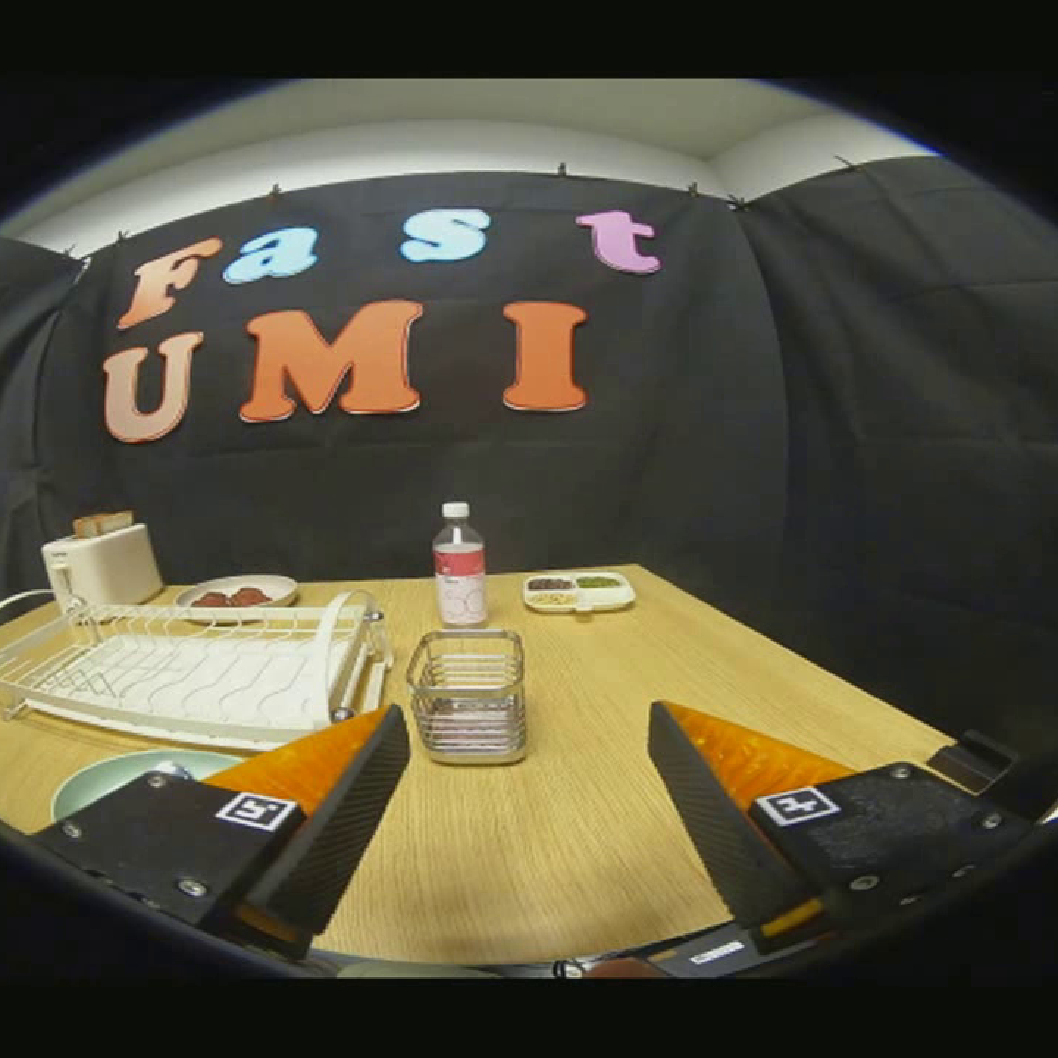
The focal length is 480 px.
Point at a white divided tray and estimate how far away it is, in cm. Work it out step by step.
Location: (578, 591)
Opposite edges: (522, 592), (635, 592)
Size in pixels = 635 - 522 = 113 px
Physical size ≈ 15.9 cm
Distance = focal length · physical size / size in pixels = 480 · 15.9 / 113 = 67.5 cm
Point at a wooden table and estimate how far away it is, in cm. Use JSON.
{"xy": [516, 853], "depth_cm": 20.9}
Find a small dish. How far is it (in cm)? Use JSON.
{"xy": [237, 594], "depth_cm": 66.0}
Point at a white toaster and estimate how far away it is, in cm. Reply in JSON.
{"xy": [102, 565], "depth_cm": 52.1}
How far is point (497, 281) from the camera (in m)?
0.763
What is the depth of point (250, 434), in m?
0.782
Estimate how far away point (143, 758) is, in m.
0.232
